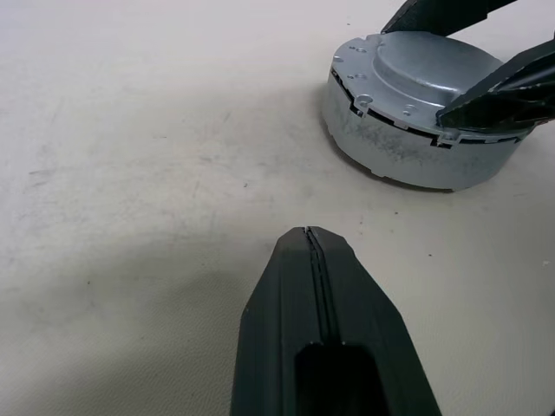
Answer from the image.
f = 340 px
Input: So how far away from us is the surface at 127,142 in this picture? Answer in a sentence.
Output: The camera is separated from the surface at 127,142 by 17 centimeters.
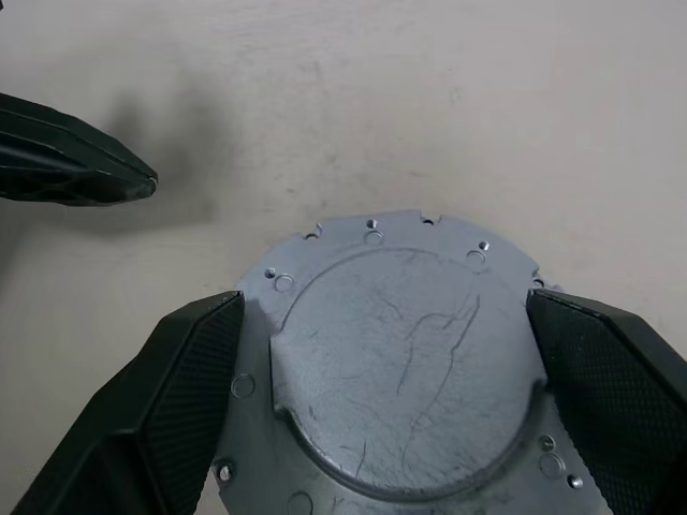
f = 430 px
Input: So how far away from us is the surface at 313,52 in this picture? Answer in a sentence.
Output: The camera is separated from the surface at 313,52 by 23 centimeters.
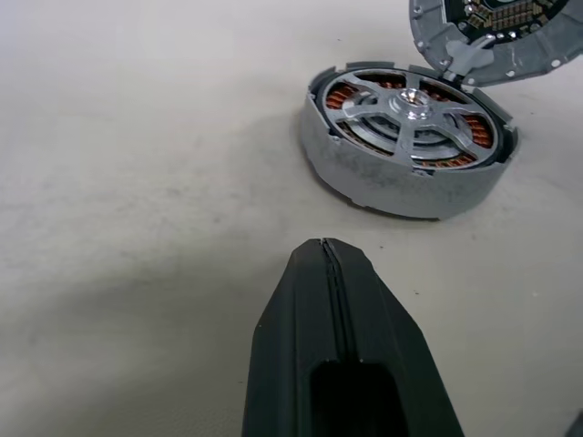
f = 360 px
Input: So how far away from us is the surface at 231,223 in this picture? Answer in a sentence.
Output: The camera is separated from the surface at 231,223 by 15 centimeters.
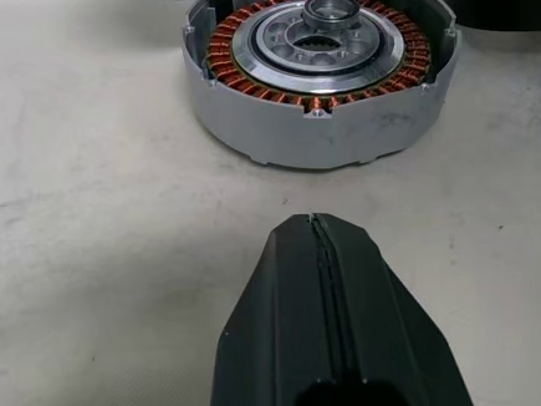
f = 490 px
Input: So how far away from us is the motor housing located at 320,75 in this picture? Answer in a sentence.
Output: The camera is separated from the motor housing located at 320,75 by 15 centimeters.
